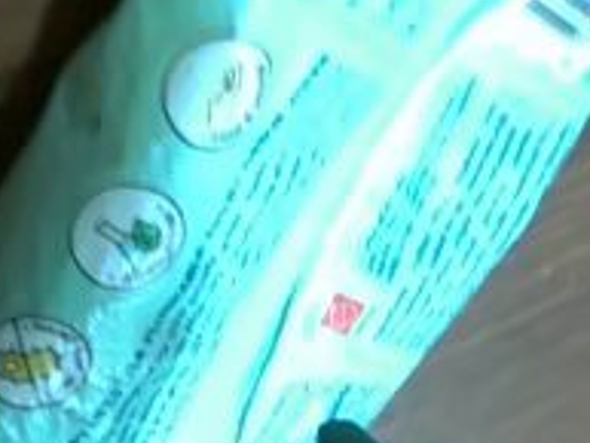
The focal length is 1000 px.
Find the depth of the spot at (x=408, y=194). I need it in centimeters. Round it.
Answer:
That's 13 cm.
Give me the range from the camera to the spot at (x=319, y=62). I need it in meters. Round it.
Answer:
Maybe 0.12 m.
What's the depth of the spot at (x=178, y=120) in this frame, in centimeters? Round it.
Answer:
11 cm or so.
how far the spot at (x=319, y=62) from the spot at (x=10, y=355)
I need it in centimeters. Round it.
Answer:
Around 5 cm, point to point.
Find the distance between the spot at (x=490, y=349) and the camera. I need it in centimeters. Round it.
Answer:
The spot at (x=490, y=349) sits about 20 cm away.
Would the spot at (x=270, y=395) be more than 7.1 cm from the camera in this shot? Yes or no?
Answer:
yes
